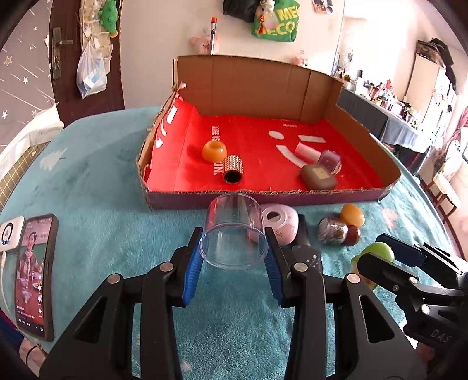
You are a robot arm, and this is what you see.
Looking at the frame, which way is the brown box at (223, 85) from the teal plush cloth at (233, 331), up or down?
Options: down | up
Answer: up
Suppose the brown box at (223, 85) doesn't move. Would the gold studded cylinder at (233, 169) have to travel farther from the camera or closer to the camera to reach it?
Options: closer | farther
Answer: farther
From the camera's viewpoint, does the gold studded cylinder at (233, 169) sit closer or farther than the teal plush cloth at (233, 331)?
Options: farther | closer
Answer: farther
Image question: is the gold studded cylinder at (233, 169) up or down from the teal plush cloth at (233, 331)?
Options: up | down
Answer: up
